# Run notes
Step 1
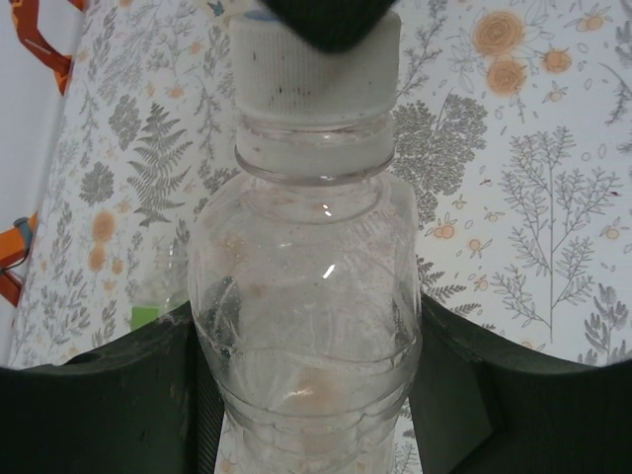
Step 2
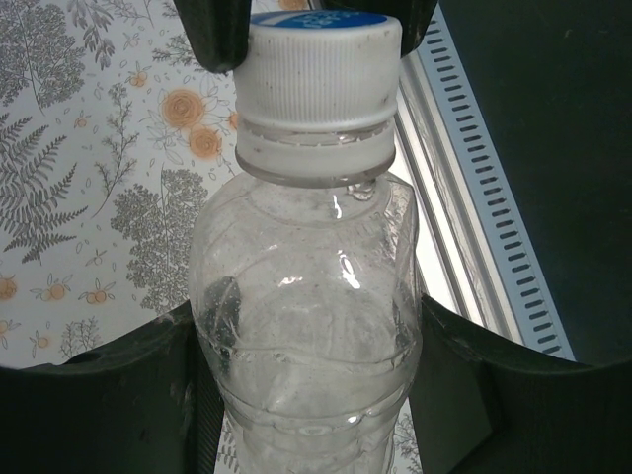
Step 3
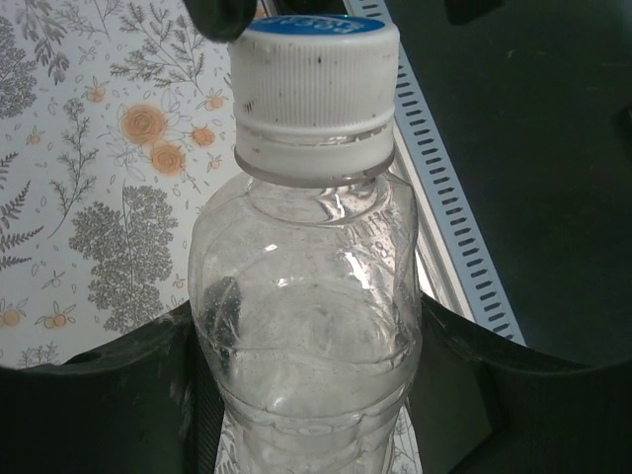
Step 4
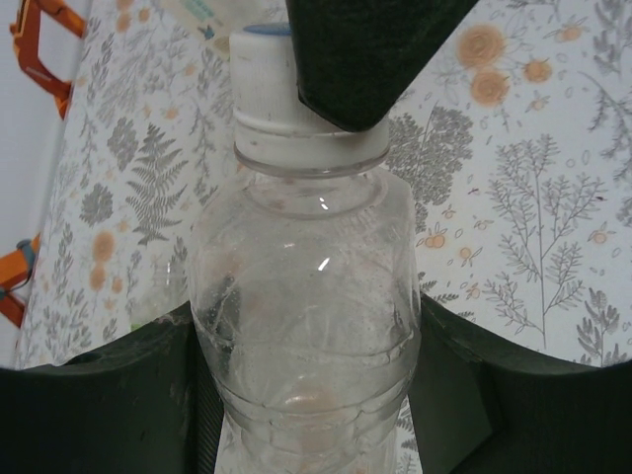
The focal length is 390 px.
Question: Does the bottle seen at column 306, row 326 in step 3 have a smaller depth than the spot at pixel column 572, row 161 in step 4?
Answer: Yes.

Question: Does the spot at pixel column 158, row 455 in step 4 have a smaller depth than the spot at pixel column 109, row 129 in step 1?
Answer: Yes.

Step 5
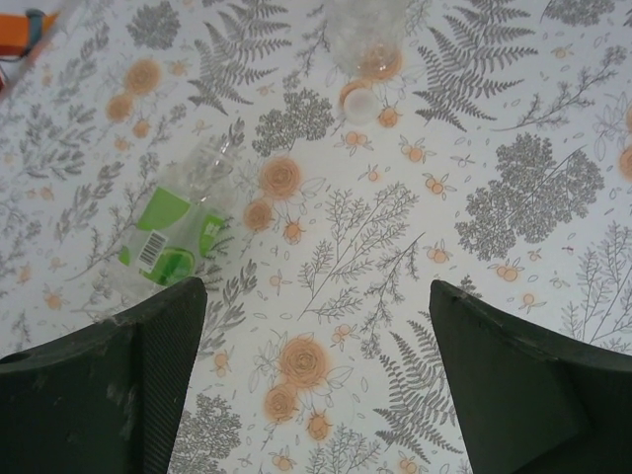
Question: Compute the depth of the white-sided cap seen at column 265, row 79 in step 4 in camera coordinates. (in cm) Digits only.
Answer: 6.2

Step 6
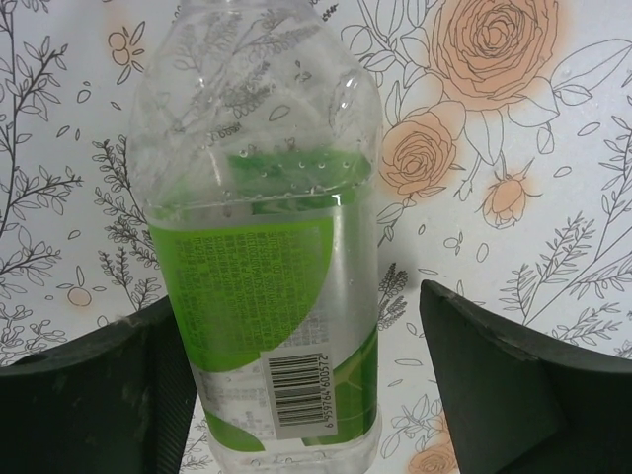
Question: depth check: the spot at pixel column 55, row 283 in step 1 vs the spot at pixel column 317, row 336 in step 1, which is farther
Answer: spot at pixel column 55, row 283 in step 1

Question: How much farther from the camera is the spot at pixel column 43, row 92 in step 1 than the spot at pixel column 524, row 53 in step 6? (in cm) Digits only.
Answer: 44.4

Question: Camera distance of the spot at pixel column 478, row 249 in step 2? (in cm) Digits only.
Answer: 35.8

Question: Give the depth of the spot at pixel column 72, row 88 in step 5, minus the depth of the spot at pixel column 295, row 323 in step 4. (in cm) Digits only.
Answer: 34.9

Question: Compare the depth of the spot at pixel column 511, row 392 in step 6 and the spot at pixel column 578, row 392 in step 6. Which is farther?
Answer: spot at pixel column 511, row 392 in step 6

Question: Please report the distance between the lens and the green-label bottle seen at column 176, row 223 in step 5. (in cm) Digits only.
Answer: 32.3

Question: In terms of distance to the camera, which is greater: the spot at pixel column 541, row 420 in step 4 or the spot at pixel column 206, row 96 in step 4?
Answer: spot at pixel column 206, row 96 in step 4

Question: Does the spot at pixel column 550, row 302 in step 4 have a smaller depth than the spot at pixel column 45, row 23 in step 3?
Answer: Yes.

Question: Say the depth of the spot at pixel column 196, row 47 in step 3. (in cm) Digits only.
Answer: 38.3

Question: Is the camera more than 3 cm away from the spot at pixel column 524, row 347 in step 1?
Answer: Yes.

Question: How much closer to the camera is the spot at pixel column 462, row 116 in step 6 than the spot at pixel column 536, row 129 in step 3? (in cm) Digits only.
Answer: 29.5

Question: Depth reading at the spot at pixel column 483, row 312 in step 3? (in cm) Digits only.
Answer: 37.1

